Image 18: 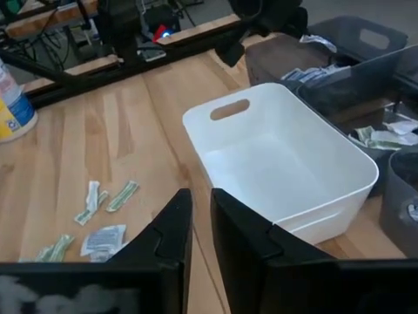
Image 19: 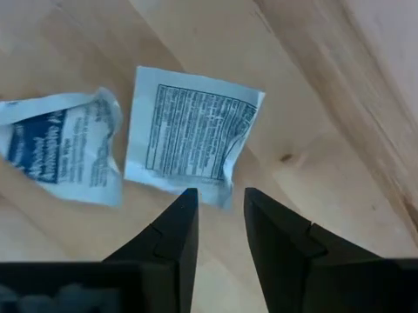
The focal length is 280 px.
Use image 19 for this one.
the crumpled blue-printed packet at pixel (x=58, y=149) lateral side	Left.
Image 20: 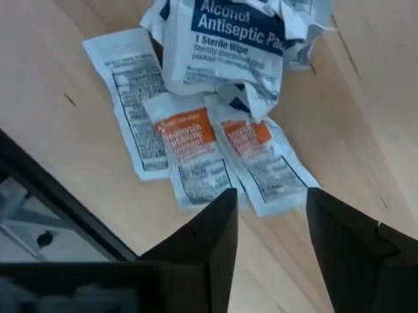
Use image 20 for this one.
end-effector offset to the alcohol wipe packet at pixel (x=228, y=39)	Left 2 cm, then up 6 cm, then back 0 cm.
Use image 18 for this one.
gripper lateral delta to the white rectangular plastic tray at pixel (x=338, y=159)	Right 15 cm.
